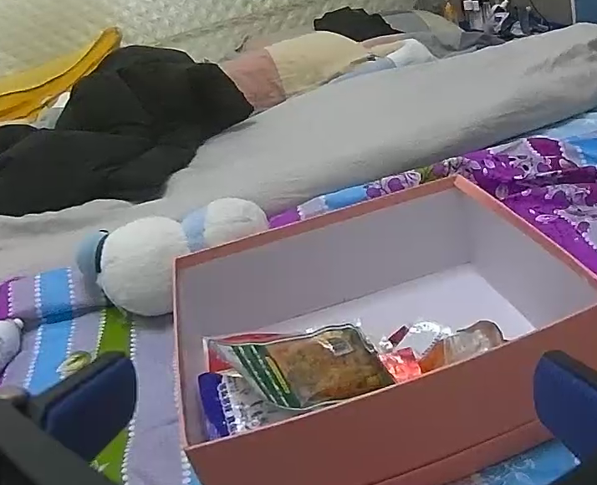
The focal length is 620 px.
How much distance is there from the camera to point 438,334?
60.3cm

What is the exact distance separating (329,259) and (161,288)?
0.703ft

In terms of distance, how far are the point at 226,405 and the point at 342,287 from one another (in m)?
0.255

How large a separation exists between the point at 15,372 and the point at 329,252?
0.432m

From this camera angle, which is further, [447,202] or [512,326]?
[447,202]

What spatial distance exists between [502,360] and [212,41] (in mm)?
1905

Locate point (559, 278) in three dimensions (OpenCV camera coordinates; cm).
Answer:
(22.9, 3.3, 51.2)

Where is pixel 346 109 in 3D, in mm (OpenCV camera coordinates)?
(87, -245, 1120)

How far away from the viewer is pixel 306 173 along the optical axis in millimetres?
937

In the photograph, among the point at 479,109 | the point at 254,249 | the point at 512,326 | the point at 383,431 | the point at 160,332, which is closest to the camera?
the point at 383,431

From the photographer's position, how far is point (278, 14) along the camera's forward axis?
210.5cm

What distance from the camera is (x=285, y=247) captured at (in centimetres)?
68.2

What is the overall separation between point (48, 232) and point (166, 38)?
4.277ft

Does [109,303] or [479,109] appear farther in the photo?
[479,109]

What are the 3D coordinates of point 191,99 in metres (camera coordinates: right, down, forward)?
(-0.211, -0.275, 1.176)

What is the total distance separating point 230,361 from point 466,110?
0.673 metres

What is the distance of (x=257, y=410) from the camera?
0.491 m

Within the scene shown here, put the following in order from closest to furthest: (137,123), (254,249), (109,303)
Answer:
(254,249), (109,303), (137,123)

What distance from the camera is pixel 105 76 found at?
1190 mm

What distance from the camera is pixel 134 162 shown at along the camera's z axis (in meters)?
1.074

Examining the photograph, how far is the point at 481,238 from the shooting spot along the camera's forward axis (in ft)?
2.187

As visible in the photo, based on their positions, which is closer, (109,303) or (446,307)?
(446,307)

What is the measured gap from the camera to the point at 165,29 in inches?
80.53
